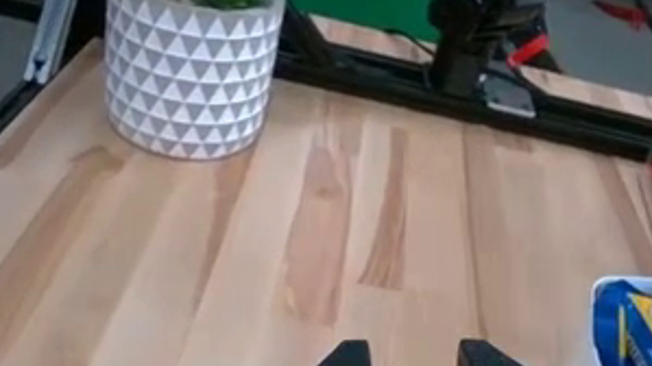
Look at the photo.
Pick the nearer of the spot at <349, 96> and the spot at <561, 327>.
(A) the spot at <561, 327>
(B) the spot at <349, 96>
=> A
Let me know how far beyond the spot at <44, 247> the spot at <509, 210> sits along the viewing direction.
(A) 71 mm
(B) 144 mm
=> B
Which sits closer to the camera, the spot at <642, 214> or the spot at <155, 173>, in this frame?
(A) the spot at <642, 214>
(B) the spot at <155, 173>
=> B
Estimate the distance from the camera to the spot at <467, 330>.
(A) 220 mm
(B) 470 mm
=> B
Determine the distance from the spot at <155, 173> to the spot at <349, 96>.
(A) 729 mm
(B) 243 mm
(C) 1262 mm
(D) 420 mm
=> B
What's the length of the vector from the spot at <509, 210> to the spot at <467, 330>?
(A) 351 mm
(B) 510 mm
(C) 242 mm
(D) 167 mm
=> D
